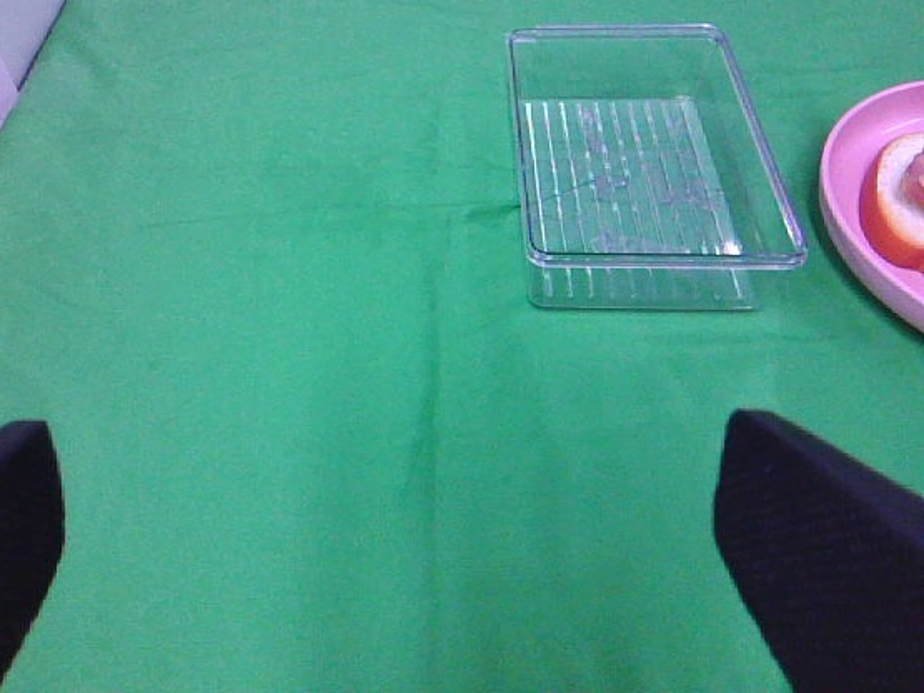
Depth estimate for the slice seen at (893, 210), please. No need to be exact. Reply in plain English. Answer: Around 18 in.
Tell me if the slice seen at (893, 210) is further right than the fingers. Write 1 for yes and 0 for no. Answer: 1
